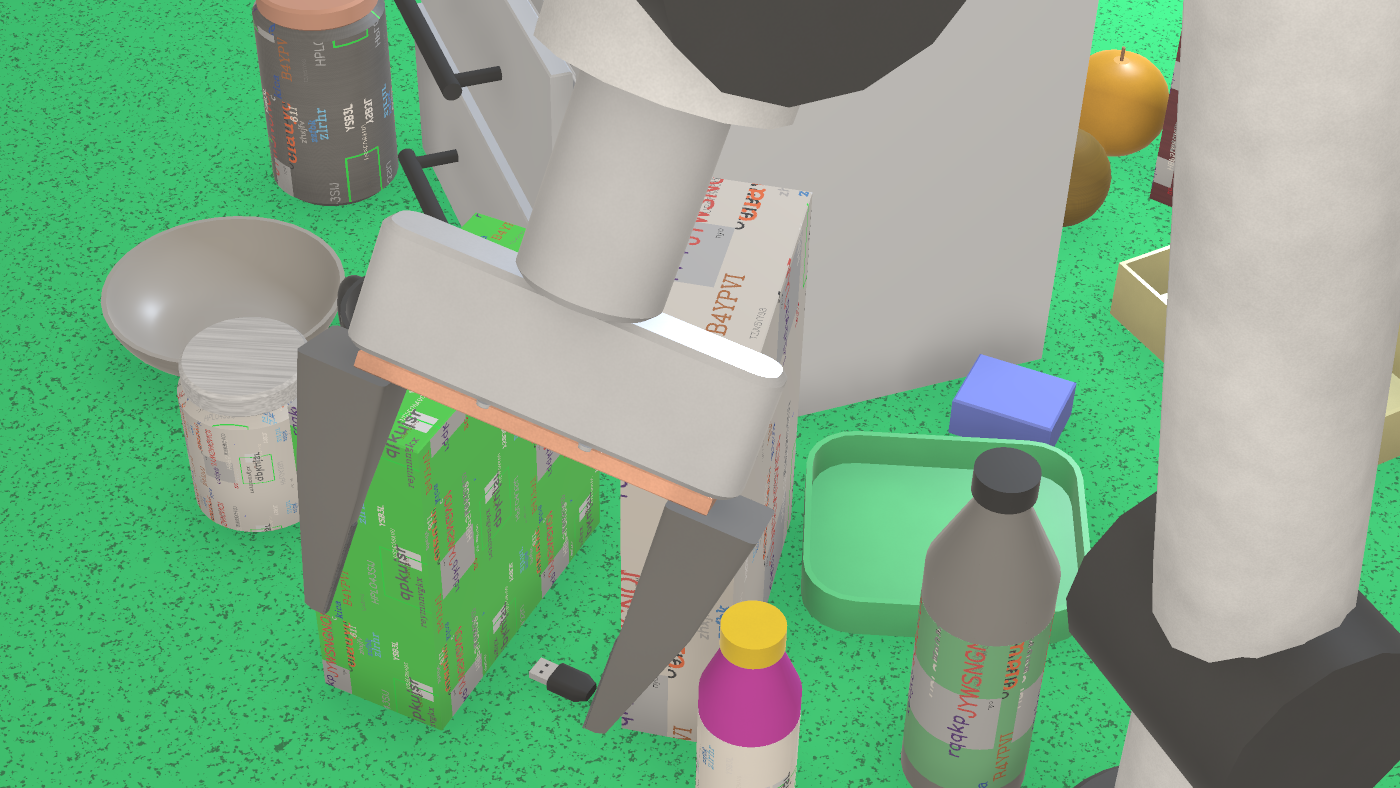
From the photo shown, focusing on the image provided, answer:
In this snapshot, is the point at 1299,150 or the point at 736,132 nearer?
the point at 1299,150

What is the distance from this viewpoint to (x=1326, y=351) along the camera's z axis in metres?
0.739

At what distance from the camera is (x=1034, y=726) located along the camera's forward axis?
3.677 ft

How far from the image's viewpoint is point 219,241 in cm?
137.3

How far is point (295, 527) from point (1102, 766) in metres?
0.458

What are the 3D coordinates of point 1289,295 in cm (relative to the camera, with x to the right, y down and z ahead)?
(19.4, -3.2, 72.1)

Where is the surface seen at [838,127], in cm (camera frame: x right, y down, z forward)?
(7.4, -14.2, 116.9)

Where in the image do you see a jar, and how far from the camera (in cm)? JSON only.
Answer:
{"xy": [241, 421], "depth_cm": 115.8}

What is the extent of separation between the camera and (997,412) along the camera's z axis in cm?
126.4

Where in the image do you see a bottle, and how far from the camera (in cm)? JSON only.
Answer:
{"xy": [982, 634], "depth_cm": 99.5}

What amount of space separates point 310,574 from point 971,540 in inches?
14.64

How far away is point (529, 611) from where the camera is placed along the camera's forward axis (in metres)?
1.169

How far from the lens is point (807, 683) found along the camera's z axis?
1.140 metres

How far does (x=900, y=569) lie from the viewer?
120.0 centimetres

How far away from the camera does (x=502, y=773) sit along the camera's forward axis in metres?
1.091

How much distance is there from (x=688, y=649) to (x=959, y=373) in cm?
33.7

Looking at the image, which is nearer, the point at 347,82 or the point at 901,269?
the point at 901,269

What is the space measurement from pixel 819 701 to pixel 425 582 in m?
0.223

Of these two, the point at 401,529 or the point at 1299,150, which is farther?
the point at 401,529
